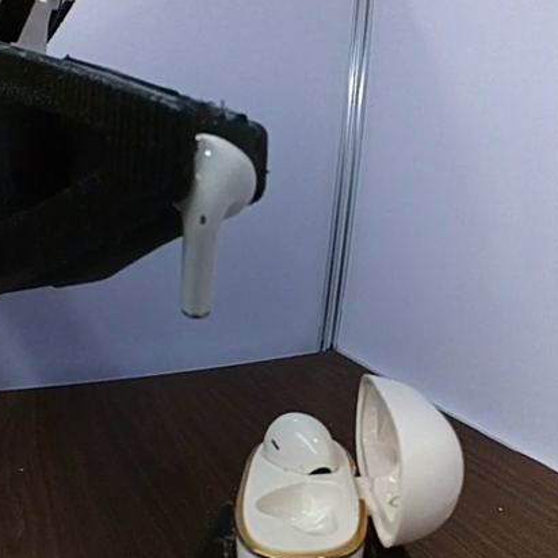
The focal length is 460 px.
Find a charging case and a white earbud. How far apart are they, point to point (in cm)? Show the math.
Charging case: at (302, 524), depth ≈ 6.8 cm
White earbud: at (299, 446), depth ≈ 8.7 cm
Difference in the image plane ≈ 0.7 cm
Depth difference = 8.7 - 6.8 = 1.9 cm
Straight-line distance = √(difference in the image plane² + depth difference²) = √(0.7² + 1.9²) = 2.0 cm
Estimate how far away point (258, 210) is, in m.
0.818
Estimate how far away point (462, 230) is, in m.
0.686
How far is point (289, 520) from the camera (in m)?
0.069
